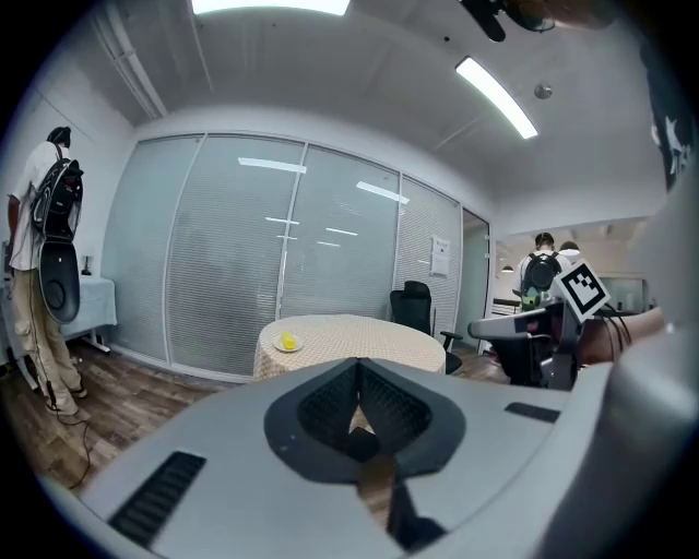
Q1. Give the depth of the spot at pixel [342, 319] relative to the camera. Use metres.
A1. About 1.235 m

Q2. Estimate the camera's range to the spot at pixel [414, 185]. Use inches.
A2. About 68.8 in

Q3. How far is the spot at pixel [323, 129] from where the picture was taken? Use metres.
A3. About 1.381 m

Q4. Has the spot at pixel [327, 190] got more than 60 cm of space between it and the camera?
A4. Yes

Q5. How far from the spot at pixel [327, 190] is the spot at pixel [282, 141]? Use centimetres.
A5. About 69.8 cm

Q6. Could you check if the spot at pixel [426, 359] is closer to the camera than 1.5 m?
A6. Yes

